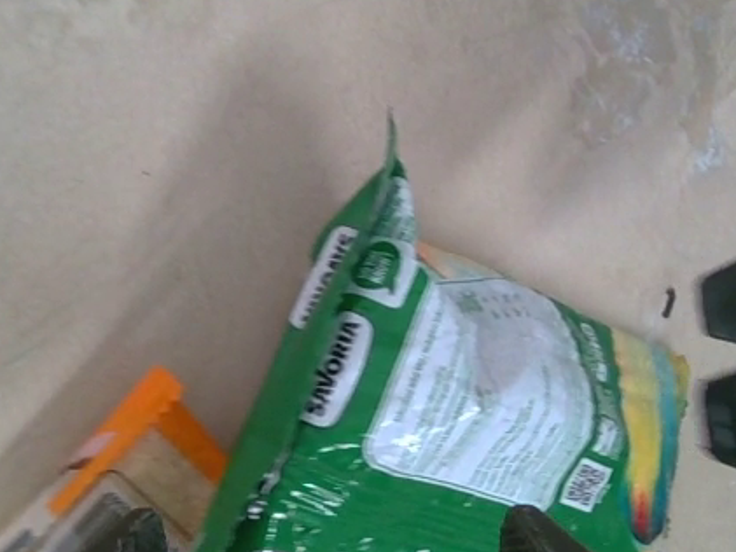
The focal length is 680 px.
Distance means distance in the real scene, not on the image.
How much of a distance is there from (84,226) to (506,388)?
0.091 meters

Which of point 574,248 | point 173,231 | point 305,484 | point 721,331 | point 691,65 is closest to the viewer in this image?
point 305,484

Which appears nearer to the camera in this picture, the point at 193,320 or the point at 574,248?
the point at 193,320

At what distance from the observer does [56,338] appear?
132mm

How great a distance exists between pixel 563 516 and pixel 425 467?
0.049 m

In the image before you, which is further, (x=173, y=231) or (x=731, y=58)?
(x=731, y=58)

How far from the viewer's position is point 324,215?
16.4cm

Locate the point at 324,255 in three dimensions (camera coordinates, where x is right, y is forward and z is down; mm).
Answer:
(-9, 143, -4)

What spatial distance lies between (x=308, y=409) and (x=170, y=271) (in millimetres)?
47

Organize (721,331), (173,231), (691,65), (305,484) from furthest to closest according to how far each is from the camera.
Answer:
(691,65) > (721,331) > (173,231) > (305,484)

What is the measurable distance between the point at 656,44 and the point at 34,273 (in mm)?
202

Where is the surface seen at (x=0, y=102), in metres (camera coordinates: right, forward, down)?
(-0.071, 0.128, -0.034)

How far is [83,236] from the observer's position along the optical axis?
0.136 meters

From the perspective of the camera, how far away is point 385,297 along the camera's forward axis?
0.423 ft

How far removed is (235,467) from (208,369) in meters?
0.033

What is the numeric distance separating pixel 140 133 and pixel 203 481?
2.91 inches

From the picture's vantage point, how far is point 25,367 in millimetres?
129

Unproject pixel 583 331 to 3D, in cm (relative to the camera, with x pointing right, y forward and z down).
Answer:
(5.4, 17.5, 1.4)

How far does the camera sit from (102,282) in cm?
13.7

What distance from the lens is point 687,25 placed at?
239mm

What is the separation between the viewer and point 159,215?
14.4 centimetres

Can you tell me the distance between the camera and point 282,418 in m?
0.120
